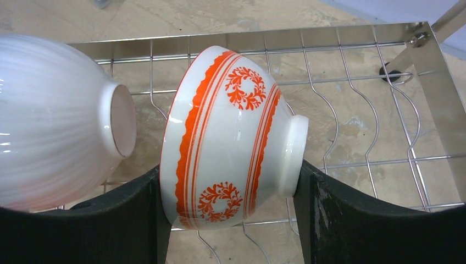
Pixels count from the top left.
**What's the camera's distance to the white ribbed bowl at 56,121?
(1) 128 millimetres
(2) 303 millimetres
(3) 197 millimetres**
(1) 128 millimetres

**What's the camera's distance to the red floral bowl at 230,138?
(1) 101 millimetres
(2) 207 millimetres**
(1) 101 millimetres

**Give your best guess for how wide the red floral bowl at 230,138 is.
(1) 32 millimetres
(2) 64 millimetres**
(2) 64 millimetres

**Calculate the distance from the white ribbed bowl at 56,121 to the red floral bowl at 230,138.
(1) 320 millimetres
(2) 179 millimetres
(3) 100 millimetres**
(3) 100 millimetres

